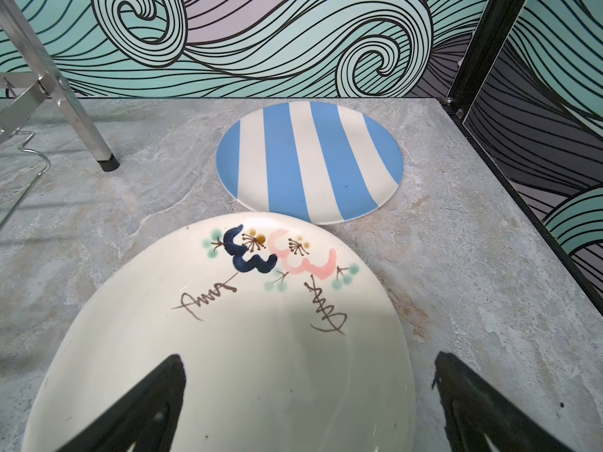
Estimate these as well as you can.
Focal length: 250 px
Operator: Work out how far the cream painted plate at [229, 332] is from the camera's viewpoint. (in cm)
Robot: 17.5
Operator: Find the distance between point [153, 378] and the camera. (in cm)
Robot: 7.9
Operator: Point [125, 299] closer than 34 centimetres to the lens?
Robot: Yep.
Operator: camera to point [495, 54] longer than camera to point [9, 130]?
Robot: Yep.
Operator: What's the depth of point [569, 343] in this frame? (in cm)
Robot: 17.2
